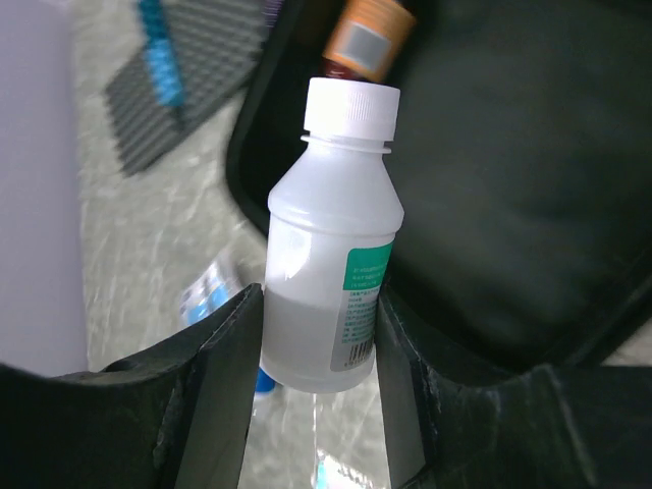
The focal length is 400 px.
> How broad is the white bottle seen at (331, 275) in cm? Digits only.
4.0
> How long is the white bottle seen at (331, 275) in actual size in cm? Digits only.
9.8
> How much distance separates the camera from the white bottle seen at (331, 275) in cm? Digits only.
12.1
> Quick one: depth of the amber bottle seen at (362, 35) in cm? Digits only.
26.3
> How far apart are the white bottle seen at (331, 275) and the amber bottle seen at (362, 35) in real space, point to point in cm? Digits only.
20.5
